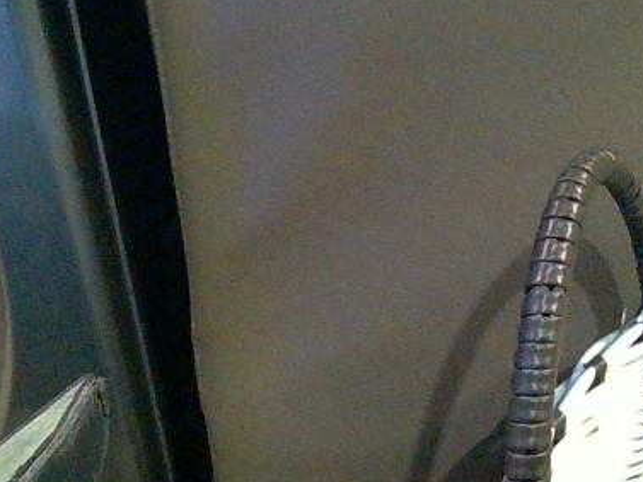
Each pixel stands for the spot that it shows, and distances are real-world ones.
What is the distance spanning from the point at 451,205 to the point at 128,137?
5.38 inches

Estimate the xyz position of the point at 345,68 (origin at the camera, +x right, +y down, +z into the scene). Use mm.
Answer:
(9, -64, 251)

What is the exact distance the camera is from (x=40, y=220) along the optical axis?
10.56 inches

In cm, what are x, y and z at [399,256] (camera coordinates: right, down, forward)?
(3.3, 0.6, 28.9)

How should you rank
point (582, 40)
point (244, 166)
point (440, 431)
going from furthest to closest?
point (440, 431), point (244, 166), point (582, 40)

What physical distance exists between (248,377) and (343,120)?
5.43 inches

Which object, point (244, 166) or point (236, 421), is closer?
point (244, 166)

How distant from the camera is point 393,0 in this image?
0.24m

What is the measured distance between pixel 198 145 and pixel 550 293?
157 millimetres

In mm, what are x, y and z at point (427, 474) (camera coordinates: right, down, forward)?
(53, 118, 345)

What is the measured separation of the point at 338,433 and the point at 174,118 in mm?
173

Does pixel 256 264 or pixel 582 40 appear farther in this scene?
pixel 256 264

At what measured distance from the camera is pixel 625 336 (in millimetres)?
237

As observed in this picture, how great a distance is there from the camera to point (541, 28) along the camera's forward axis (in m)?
0.24

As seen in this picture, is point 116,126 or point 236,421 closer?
point 116,126

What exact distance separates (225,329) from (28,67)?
0.469 feet

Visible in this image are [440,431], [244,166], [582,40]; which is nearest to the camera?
[582,40]

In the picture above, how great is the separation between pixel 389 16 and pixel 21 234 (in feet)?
0.55

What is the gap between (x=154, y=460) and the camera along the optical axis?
1.132ft

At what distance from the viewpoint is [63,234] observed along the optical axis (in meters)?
0.27

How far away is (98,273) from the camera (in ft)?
0.94

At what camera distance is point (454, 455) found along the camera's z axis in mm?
338

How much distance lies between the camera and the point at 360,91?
254 millimetres
